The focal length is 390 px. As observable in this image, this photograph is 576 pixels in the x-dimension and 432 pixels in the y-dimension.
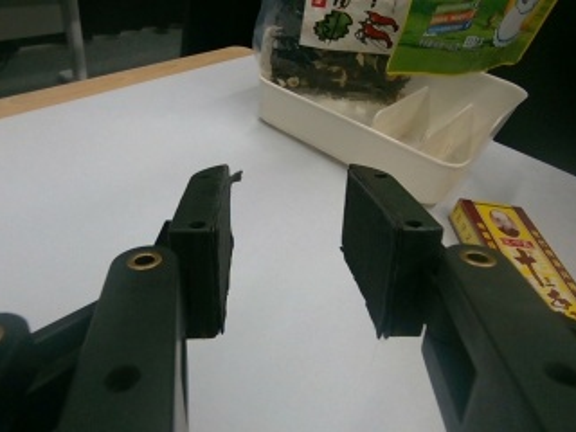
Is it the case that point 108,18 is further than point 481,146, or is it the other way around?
point 108,18

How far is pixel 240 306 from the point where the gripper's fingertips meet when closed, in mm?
152

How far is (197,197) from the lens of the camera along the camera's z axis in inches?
3.71

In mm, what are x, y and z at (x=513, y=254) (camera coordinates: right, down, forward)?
(170, 29, 304)

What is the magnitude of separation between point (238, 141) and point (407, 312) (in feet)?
1.070

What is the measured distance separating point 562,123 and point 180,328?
24.85 inches

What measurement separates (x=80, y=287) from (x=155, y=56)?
7.285 feet

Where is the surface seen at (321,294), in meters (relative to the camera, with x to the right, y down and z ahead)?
(0.022, 0.053, 0.266)

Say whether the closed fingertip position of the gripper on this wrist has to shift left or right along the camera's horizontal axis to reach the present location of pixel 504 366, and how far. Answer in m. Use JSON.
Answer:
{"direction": "right", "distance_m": 0.032}

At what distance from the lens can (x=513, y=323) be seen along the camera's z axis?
0.063 meters

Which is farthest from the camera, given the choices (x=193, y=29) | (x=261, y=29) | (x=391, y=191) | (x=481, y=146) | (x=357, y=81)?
(x=193, y=29)

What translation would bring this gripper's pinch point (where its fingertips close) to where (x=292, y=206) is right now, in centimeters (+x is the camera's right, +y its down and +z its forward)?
(0.5, -0.4, 22.4)

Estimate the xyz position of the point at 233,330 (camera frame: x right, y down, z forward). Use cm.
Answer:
(-3.3, 6.8, 23.0)

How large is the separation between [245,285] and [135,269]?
18.7 cm

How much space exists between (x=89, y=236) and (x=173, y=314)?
0.752 ft

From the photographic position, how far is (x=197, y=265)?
82 mm

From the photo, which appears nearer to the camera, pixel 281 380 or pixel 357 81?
pixel 281 380

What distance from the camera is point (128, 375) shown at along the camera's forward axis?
0.053 m

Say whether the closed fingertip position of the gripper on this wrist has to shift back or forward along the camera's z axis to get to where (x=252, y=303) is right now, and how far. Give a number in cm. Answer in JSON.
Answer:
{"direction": "forward", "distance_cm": 14.0}

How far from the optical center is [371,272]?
98mm

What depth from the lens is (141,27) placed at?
2289mm

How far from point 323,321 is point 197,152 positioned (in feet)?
0.663

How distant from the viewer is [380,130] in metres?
0.383

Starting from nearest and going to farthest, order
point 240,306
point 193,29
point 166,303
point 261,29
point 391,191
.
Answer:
point 166,303 → point 391,191 → point 240,306 → point 261,29 → point 193,29

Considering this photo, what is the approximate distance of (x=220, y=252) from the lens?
0.087m

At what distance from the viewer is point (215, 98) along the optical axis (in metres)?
0.455

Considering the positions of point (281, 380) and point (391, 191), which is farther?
point (281, 380)
